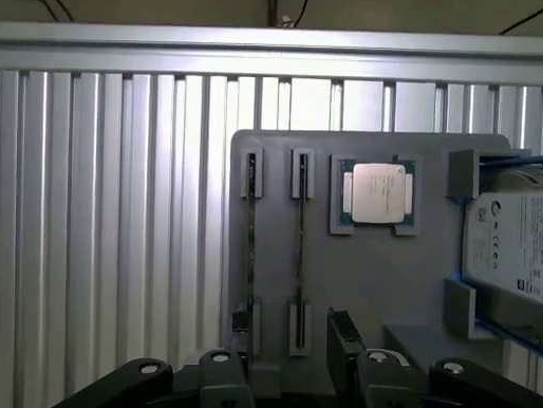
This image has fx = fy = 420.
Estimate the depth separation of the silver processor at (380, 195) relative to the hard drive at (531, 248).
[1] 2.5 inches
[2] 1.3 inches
[1]
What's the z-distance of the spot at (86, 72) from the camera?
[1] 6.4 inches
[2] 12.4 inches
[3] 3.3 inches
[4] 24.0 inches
[2]
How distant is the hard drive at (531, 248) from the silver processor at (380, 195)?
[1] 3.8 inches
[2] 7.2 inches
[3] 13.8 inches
[1]
